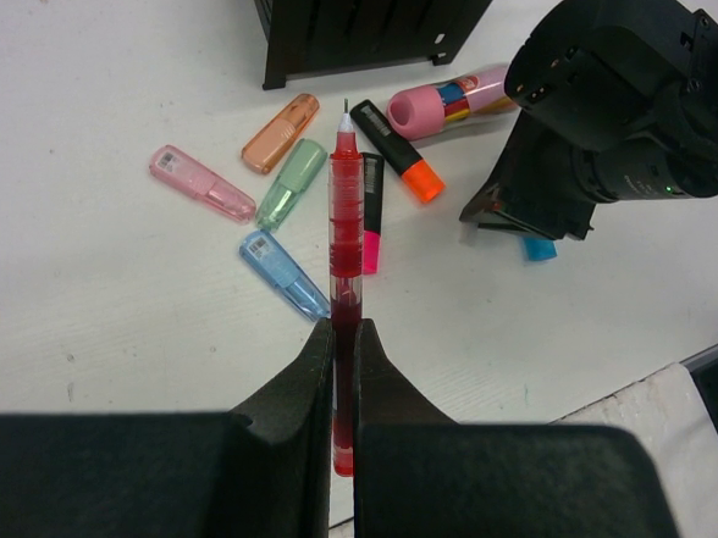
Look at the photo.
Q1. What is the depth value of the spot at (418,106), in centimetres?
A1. 39.4 centimetres

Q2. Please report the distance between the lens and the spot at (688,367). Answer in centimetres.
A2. 44.2 centimetres

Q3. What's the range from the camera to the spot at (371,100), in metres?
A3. 0.432 metres

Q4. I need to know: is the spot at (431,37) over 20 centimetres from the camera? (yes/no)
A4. Yes

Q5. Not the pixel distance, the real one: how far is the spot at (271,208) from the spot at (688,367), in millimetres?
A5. 414 millimetres

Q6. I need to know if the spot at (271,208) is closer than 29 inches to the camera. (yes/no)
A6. Yes

